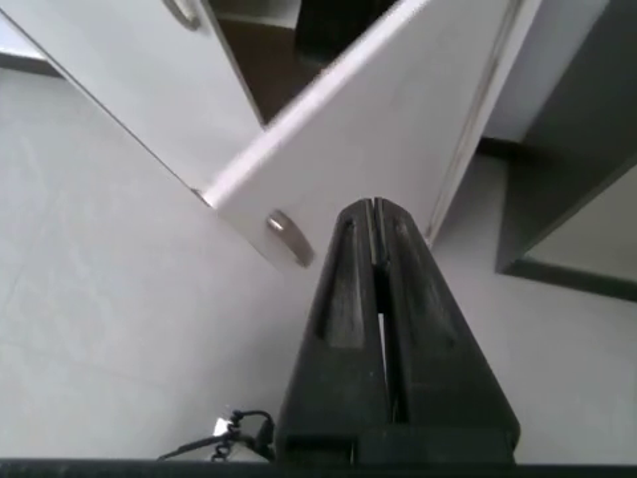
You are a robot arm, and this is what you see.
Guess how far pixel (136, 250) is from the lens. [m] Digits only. 1.174
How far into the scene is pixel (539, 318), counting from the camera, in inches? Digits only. 38.4
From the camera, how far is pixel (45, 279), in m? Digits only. 1.202
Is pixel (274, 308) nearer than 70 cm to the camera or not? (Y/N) N
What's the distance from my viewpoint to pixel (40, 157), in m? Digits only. 1.299
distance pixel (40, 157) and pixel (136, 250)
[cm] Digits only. 43.7
